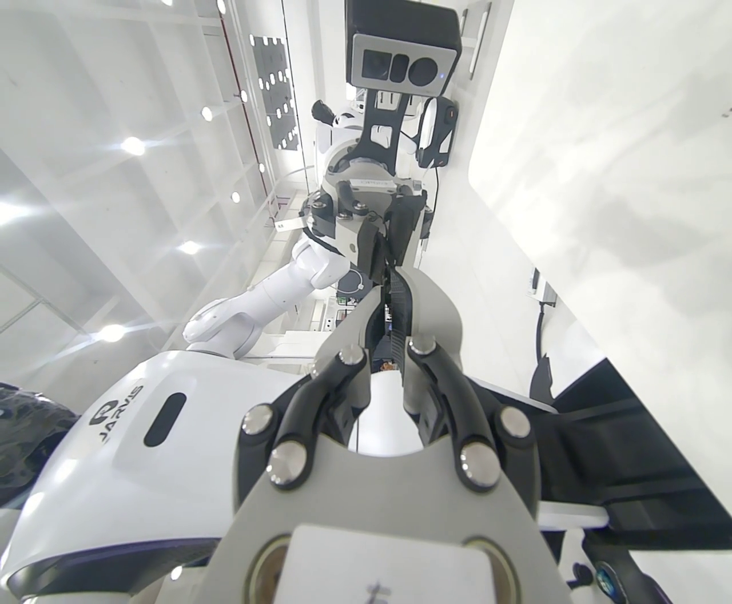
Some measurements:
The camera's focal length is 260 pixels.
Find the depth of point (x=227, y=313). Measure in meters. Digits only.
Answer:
0.53
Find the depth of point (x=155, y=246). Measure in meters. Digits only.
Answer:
4.49
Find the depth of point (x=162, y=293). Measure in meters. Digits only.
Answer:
4.64
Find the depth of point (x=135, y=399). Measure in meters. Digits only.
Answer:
0.35
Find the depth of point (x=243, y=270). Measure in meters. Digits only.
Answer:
6.47
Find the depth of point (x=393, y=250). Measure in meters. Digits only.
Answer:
0.16
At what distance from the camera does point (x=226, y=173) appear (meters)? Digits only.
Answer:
5.88
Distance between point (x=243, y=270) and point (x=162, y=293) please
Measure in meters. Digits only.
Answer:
1.94
